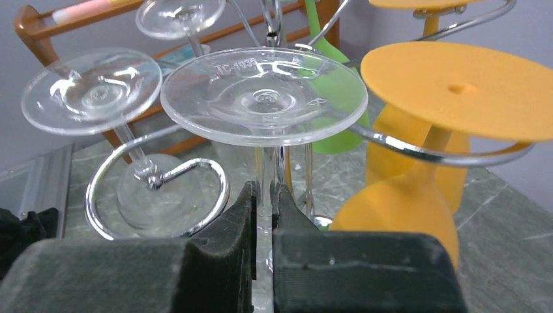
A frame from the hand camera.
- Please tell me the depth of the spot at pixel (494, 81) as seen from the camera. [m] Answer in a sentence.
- Seen from the camera, the spot at pixel (494, 81) lies at a depth of 0.099 m.
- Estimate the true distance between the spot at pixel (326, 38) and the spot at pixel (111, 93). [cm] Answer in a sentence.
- A string stretched from the spot at pixel (326, 38) to the spot at pixel (111, 93) would measure 51.7 cm.
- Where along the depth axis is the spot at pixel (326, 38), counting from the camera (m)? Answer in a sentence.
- Looking through the camera, the spot at pixel (326, 38) is about 0.586 m away.
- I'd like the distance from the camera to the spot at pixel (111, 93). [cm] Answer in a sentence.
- The spot at pixel (111, 93) appears at a camera distance of 15.1 cm.
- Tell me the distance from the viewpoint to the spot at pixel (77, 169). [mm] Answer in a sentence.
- Relative to the camera, the spot at pixel (77, 169) sits at a depth of 617 mm.
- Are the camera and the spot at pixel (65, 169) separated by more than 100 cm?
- No
